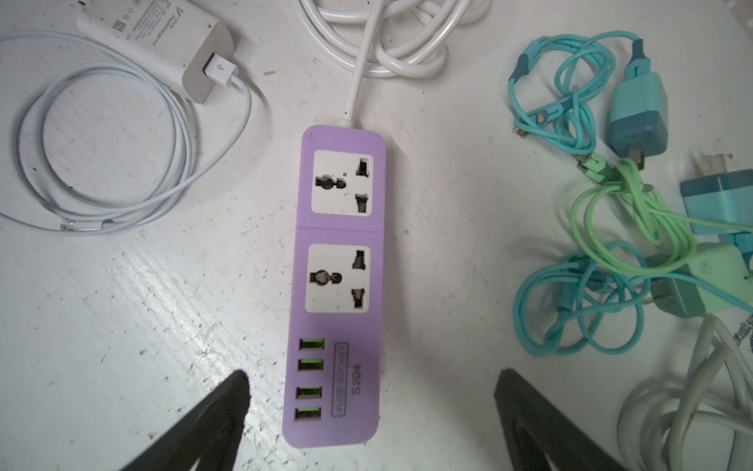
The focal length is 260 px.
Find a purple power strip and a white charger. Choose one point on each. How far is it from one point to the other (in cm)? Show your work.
Purple power strip: pixel (330, 411), depth ≈ 13.4 cm
White charger: pixel (166, 35), depth ≈ 14.9 cm
Offset across the image ≈ 21.2 cm
Depth offset = 14.9 - 13.4 = 1.5 cm
Straight-line distance = √(offset across the image² + depth offset²) = √(21.2² + 1.5²) = 21.3 cm
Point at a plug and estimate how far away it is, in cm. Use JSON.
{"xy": [639, 136], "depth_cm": 19.2}
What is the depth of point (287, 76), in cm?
18.1
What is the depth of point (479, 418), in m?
0.18
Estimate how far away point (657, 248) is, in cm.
21.9
